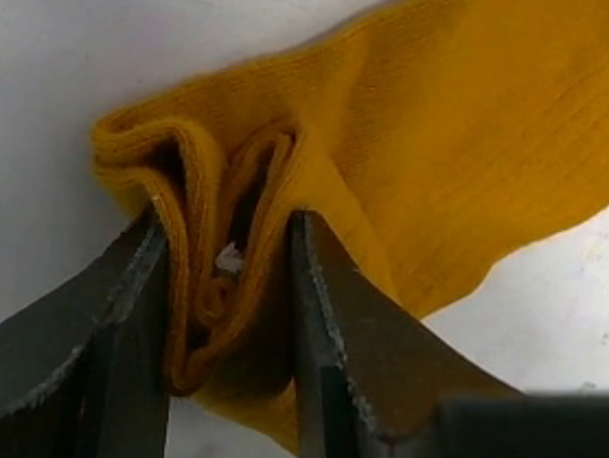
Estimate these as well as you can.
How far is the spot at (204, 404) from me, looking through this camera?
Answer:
Approximately 16.2 cm.
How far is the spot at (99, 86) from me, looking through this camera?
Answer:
Approximately 14.3 cm.
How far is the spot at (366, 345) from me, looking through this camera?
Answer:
Approximately 8.9 cm.
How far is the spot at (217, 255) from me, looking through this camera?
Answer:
Approximately 15.2 cm.
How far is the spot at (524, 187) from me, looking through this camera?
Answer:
Approximately 20.3 cm.
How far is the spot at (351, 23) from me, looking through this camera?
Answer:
Approximately 16.1 cm.
